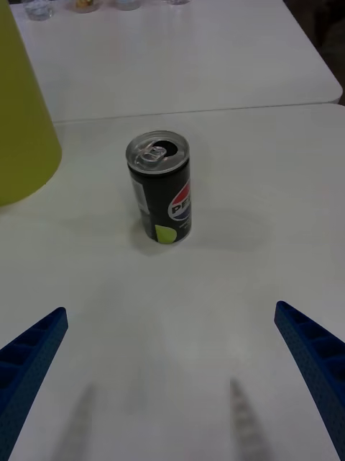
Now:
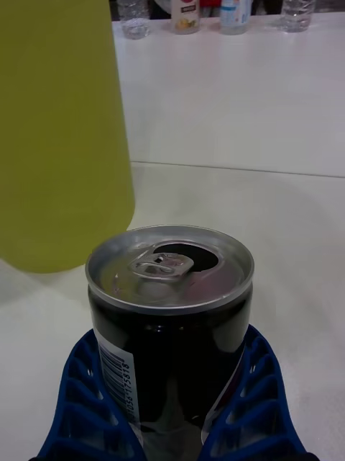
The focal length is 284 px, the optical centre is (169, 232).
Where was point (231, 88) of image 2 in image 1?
[129, 57]
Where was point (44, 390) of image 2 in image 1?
[17, 271]
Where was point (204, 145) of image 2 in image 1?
[110, 103]
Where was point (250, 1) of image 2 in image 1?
out of view
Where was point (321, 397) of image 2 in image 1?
[192, 233]
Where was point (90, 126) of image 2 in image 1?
[12, 83]
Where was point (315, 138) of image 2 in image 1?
[193, 86]
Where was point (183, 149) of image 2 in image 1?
[94, 108]
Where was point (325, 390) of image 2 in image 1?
[194, 229]
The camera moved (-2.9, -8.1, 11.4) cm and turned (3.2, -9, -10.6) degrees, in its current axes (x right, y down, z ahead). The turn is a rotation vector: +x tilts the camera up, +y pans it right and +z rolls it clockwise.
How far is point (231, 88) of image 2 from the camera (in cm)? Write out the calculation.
Match in image 1: (129, 57)
Lens distortion: small
Corrected for the turn = (129, 57) rotated by (-3.2, 9, 10.6) degrees = (204, 78)
Disparity in x = 204 - 231 = -27 px
Pixels from centre = 204 - 169 = 35 px
Depth = (focal length * move right - pixels from centre * move ahead) / disparity = (284 * (-2.9) - 35 * 11.4) / (-27) = (-823.6 - 399) / (-27) = -1222.6 / (-27) = 45.3 cm
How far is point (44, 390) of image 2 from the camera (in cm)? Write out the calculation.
Match in image 1: (17, 271)
Lens distortion: small
Corrected for the turn = (17, 271) rotated by (-3.2, 9, 10.6) degrees = (64, 261)
Disparity in y = 261 - 390 = -129 px
Pixels from centre = 261 - 232 = 29 px
Depth = (focal length * move down - pixels from centre * move ahead) / disparity = (284 * (-8.1) - 29 * 11.4) / (-129) = (-2300.4 - 330.6) / (-129) = -2631 / (-129) = 20.4 cm
